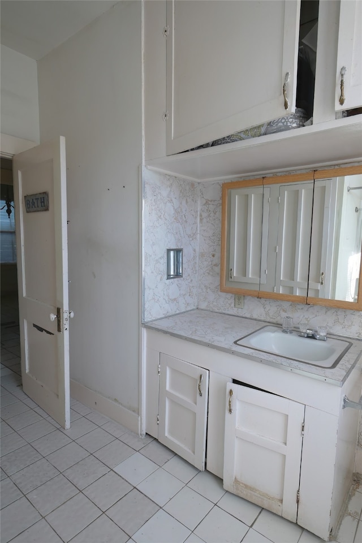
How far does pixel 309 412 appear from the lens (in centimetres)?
126

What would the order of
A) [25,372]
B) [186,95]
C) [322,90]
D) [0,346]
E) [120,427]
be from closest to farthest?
[322,90], [186,95], [120,427], [25,372], [0,346]

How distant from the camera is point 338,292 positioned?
5.32ft

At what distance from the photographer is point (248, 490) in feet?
4.81

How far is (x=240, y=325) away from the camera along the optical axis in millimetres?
1894

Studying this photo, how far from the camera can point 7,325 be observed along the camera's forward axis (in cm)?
463

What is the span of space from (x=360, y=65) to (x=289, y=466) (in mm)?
1585

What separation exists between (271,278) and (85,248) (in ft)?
4.45

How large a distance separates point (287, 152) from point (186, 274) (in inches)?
42.6

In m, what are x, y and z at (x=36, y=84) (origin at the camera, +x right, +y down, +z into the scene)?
(-1.18, -1.53, 2.47)

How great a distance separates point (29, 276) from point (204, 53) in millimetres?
1926

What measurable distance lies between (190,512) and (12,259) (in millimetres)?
4845

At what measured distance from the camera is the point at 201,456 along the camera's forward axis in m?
1.66

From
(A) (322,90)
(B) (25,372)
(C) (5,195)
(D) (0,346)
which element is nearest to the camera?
(A) (322,90)

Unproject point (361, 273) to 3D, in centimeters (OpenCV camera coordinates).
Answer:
(91, 1, 152)

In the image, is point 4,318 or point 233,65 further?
point 4,318

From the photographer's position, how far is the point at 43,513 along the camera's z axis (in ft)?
4.71

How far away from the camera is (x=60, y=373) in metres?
2.06

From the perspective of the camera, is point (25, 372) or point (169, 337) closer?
point (169, 337)

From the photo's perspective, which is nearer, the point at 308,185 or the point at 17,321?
the point at 308,185

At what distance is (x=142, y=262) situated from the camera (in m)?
1.90

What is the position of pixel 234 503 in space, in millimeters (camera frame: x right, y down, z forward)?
(264, 1148, 1493)

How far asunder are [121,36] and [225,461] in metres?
2.50
